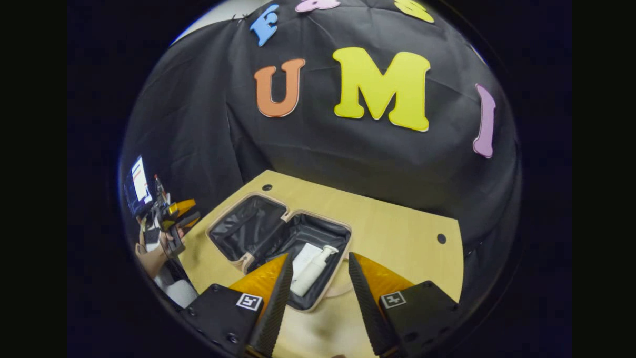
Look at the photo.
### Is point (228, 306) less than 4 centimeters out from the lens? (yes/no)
no

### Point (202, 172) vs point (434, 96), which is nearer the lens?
point (434, 96)

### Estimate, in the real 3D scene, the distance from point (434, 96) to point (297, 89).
about 51.8 centimeters

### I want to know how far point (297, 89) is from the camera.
about 62.3 centimeters

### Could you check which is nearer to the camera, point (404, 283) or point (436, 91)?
point (404, 283)

